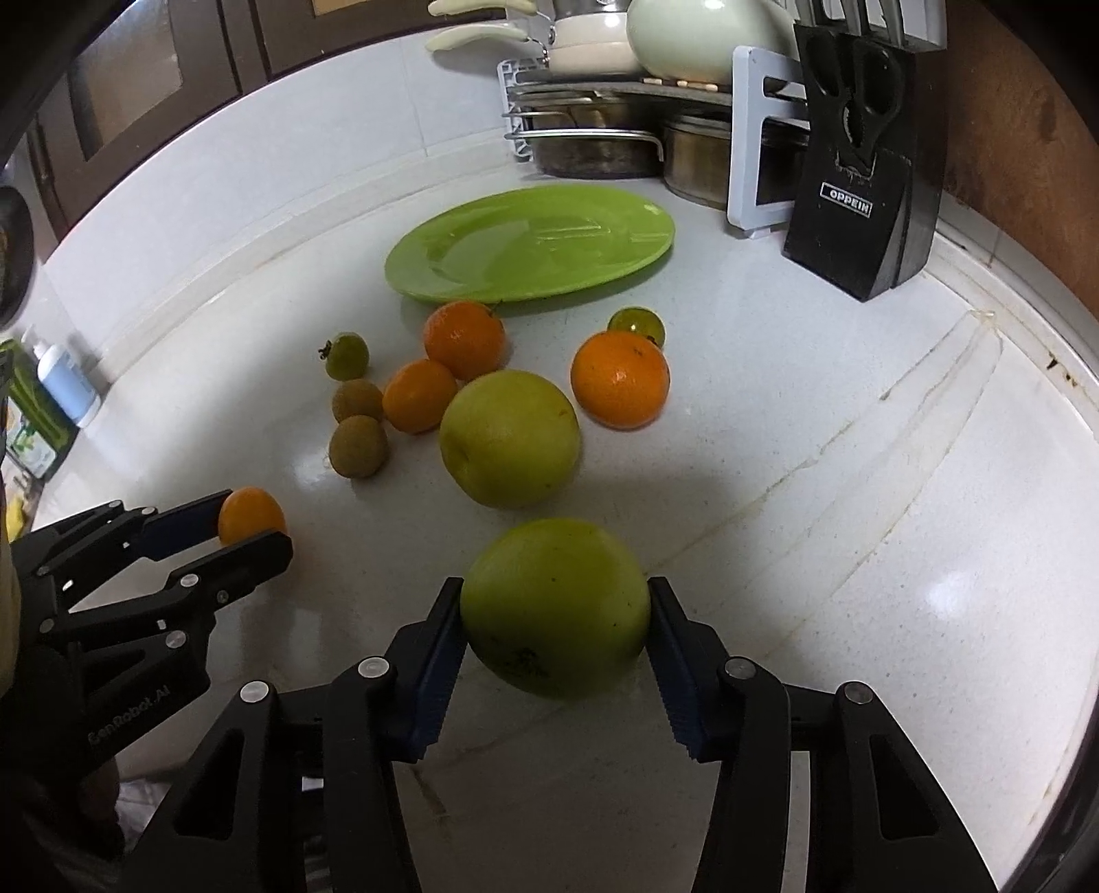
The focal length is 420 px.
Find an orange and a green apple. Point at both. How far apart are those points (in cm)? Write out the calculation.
Orange: at (619, 376), depth ≈ 16.0 cm
Green apple: at (509, 432), depth ≈ 13.5 cm
Difference across the image ≈ 4.6 cm
Depth difference = 16.0 − 13.5 = 2.5 cm
Straight-line distance = √(difference across the image² + depth difference²) = √(4.6² + 2.5²) = 5.2 cm
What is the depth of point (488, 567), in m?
0.097
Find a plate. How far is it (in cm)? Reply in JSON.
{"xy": [567, 237], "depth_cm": 29.7}
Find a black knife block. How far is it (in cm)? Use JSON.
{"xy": [860, 227], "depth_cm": 19.9}
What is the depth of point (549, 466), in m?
0.140
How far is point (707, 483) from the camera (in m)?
0.163
